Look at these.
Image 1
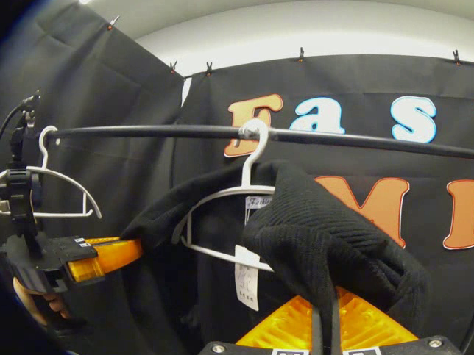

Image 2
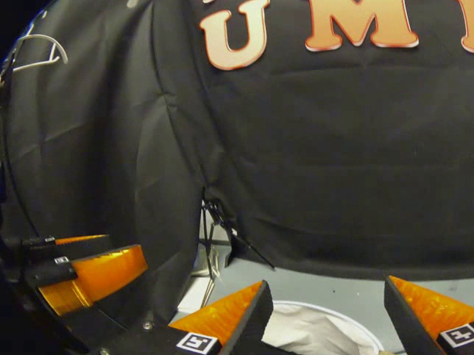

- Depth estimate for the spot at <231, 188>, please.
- It's about 114.7 centimetres away.
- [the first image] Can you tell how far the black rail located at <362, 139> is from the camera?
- Looks like 28.2 centimetres.
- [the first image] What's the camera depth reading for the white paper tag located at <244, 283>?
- Its depth is about 29.5 centimetres.
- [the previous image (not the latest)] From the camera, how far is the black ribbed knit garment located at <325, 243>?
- The black ribbed knit garment located at <325, 243> sits about 11.8 centimetres away.
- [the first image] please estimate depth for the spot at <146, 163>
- The spot at <146, 163> sits about 117.2 centimetres away.
